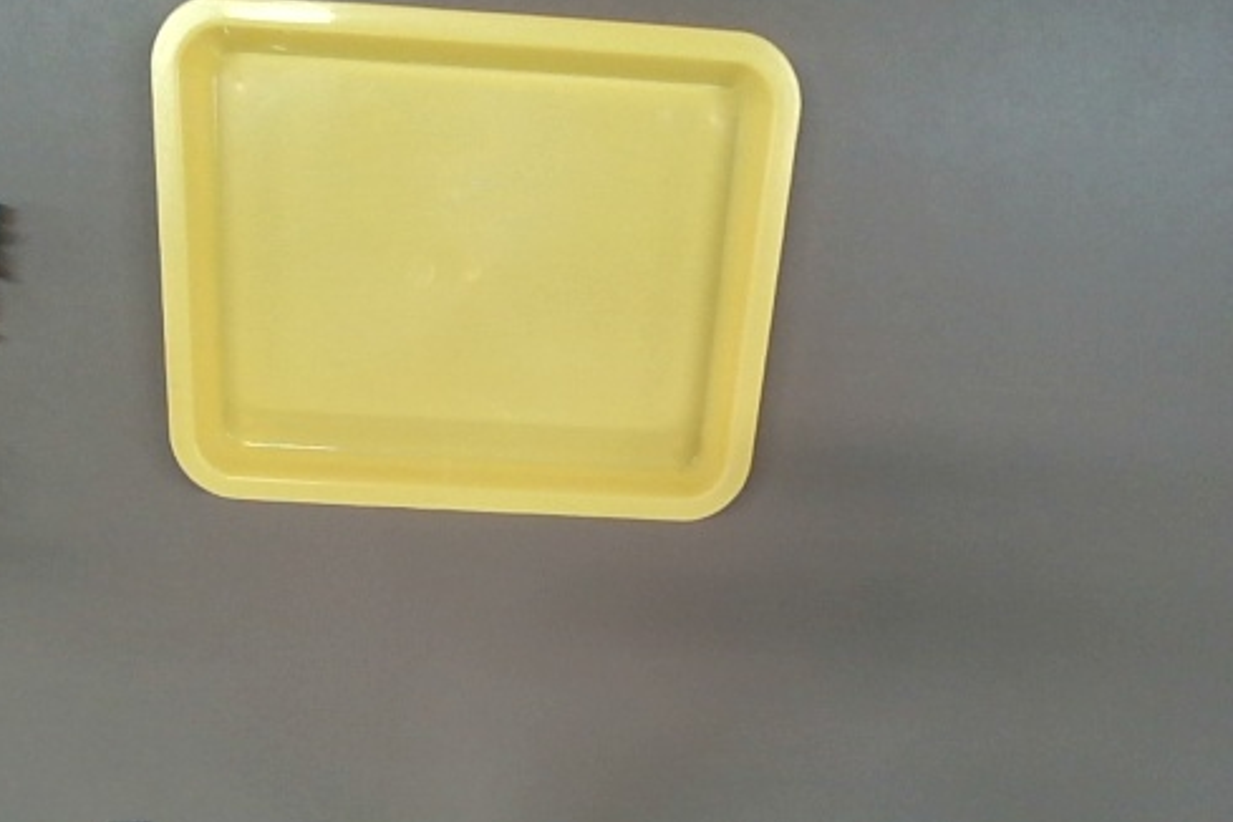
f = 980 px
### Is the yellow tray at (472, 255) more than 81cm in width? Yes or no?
No

